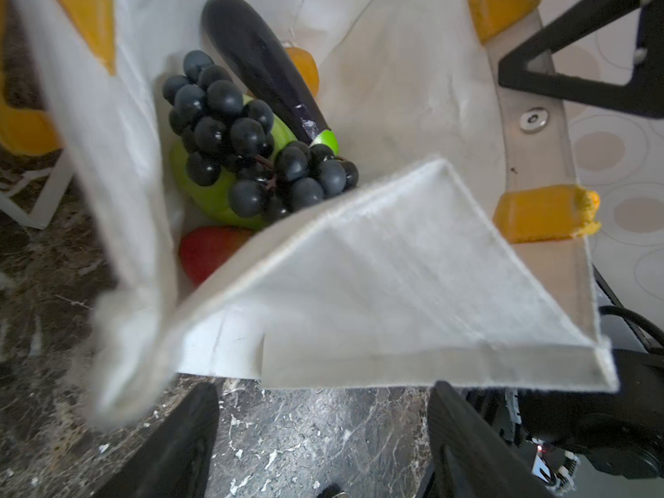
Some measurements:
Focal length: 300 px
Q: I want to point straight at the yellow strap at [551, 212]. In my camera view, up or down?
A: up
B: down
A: A
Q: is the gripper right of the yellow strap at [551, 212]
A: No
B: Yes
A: A
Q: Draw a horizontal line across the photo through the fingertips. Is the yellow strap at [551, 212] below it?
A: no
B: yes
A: A
